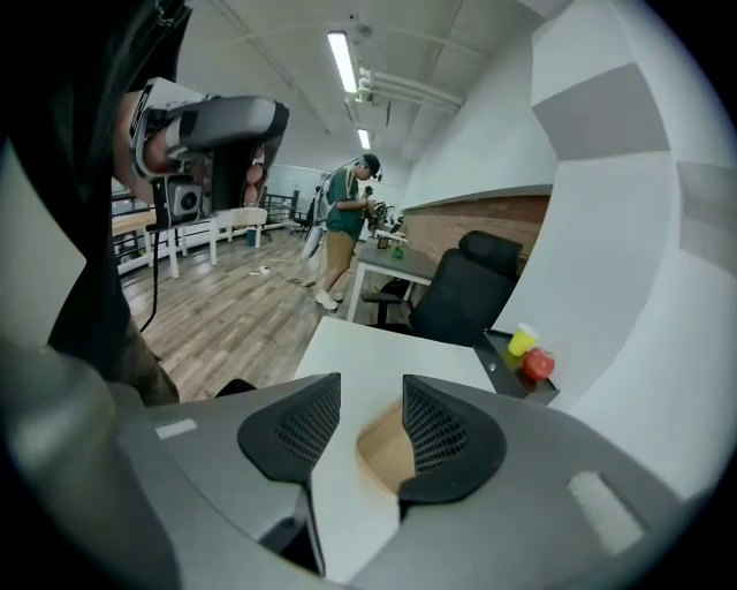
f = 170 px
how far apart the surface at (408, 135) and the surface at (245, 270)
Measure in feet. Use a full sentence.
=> The surface at (245, 270) lies at a distance from the surface at (408, 135) of about 14.6 ft.
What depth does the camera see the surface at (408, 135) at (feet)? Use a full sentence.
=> In this image, the depth of the surface at (408, 135) is roughly 10.7 ft.
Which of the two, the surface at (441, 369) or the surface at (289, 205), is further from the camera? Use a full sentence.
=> Of the surface at (441, 369) and the surface at (289, 205), the one with the larger depth is the surface at (289, 205).
